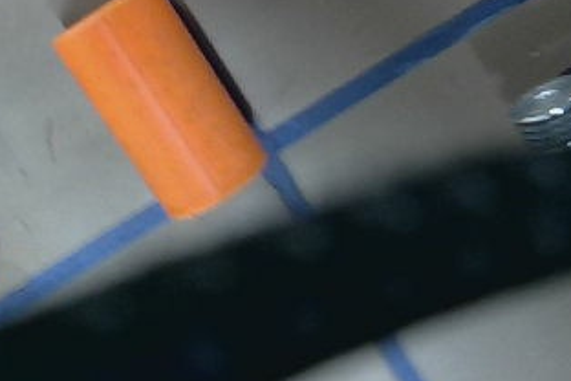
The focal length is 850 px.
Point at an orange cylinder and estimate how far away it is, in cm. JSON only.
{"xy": [134, 57], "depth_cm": 30.4}
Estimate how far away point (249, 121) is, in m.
0.354
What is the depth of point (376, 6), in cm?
34.2
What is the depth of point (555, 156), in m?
0.301
